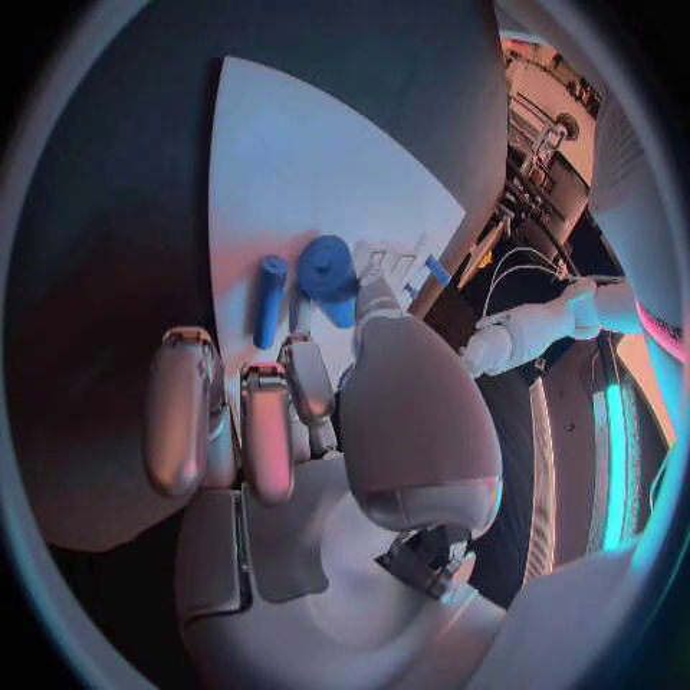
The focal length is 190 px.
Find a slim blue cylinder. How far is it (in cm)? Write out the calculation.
Location: (268, 301)
Edge pixels: (265, 348), (274, 256)
Apparent span = sqrt((274 - 265)^2 + (348 - 256)^2) = 92 px
Real span: about 4.8 cm
Distance = focal length * real span / apparent span = 190 * 4.8 / 92 = 9.9 cm
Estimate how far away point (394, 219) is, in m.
0.159
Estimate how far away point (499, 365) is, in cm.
36.7
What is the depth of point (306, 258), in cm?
11.5
